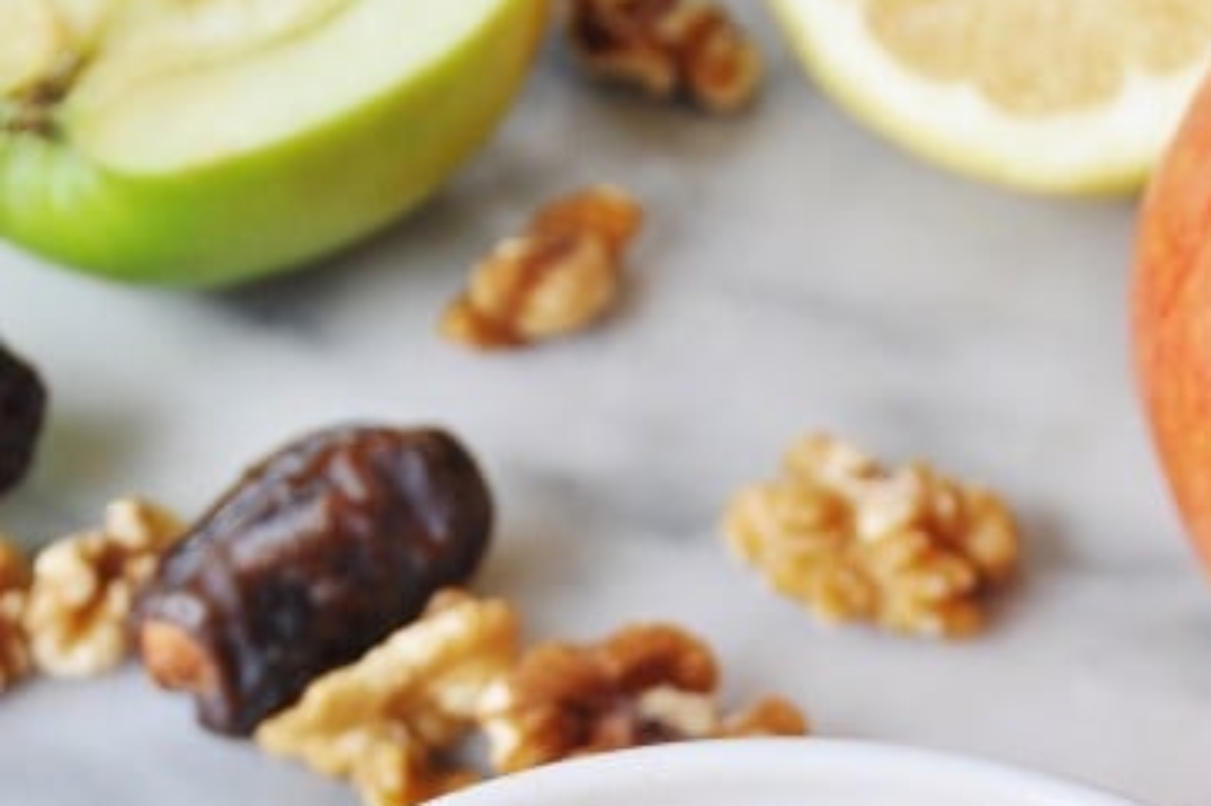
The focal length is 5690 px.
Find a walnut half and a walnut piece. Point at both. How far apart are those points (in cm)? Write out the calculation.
Walnut half: at (874, 540), depth ≈ 45.1 cm
Walnut piece: at (617, 697), depth ≈ 44.1 cm
Difference in the image plane ≈ 2.4 cm
Depth difference = 45.1 - 44.1 = 1.0 cm
Total distance = √(difference in the image plane² + depth difference²) = √(2.4² + 1.0²) = 2.6 cm
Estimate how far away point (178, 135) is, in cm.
46.0
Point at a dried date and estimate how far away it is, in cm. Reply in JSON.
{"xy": [309, 566], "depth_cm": 44.3}
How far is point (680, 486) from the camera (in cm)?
46.6
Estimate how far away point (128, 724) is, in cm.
44.5
